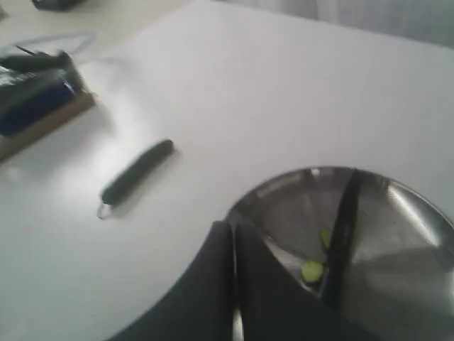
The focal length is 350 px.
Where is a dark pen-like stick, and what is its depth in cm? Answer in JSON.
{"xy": [137, 177], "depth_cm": 54.5}
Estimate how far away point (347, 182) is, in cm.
42.9
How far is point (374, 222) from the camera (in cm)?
39.0
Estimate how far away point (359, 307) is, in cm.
33.6
